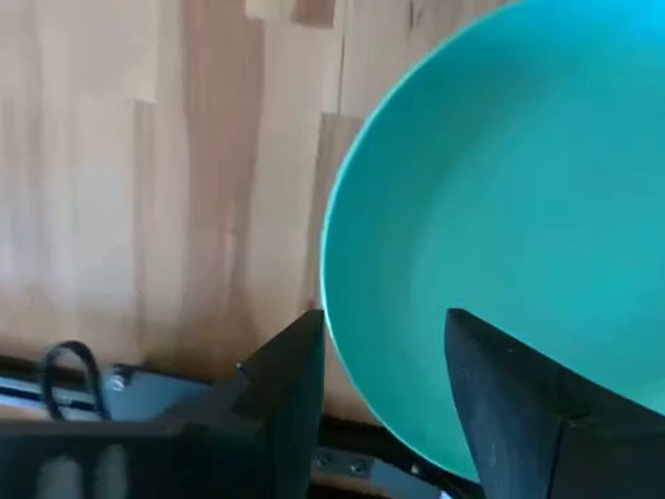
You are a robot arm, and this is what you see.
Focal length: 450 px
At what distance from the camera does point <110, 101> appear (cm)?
24.8 cm.
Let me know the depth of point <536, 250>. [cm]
24.0 cm.
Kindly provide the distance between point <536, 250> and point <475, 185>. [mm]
50 mm.
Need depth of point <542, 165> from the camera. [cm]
22.6 cm.
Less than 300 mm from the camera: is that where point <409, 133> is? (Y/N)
Y.
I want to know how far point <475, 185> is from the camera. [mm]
233 mm.
